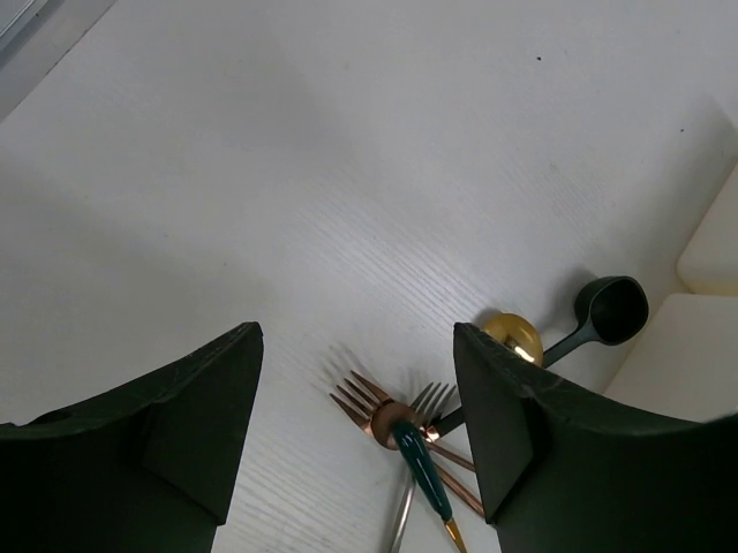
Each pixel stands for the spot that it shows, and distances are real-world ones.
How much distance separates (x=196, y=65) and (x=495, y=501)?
24.4 centimetres

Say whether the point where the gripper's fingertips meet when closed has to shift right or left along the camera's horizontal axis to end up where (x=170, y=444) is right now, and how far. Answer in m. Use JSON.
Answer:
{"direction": "left", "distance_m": 0.032}

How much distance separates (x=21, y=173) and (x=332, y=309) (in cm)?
17.0

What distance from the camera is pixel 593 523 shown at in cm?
6.1

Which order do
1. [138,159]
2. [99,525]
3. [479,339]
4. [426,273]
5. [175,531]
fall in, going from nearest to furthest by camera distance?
1. [99,525]
2. [175,531]
3. [479,339]
4. [138,159]
5. [426,273]

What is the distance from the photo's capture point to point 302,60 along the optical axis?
0.25 m

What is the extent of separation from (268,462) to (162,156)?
0.18 meters

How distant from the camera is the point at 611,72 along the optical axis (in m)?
0.32

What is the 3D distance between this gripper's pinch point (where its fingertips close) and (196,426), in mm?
65

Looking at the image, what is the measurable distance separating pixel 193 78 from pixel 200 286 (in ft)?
0.36

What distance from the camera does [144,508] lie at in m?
0.07

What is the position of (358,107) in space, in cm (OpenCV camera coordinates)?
(-0.8, -10.3, 26.4)

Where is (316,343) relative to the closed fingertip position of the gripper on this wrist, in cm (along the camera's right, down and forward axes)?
(-2.7, 2.0, 11.9)

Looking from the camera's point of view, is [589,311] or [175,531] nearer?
[175,531]

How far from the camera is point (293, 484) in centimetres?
27.2

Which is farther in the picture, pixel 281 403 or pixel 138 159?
pixel 281 403

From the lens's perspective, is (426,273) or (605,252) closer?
(426,273)

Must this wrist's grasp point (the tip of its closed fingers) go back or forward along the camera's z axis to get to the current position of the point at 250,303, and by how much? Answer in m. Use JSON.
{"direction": "forward", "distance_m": 0.105}

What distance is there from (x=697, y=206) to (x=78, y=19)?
43.2 cm

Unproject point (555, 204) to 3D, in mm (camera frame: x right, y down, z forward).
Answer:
(127, -55, 313)

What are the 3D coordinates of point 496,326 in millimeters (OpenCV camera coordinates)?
(82, 29, 299)

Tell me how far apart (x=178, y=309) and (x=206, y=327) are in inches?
0.71

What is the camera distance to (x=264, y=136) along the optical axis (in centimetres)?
24.9

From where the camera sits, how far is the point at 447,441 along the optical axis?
0.993 feet

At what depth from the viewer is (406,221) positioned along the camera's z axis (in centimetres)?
28.0

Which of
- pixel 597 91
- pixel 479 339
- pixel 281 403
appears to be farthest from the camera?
pixel 597 91

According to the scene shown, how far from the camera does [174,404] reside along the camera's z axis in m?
0.09
